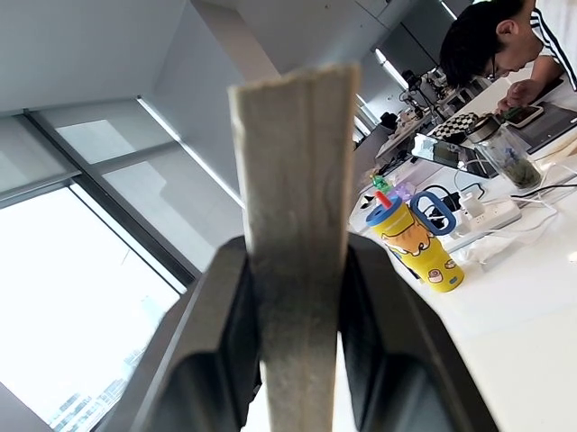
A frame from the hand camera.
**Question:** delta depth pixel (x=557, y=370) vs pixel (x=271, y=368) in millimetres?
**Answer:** 213

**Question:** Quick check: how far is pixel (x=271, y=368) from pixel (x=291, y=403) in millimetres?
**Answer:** 15

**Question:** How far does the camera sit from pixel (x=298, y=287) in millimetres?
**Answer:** 72

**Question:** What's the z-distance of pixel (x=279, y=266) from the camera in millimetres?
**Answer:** 70

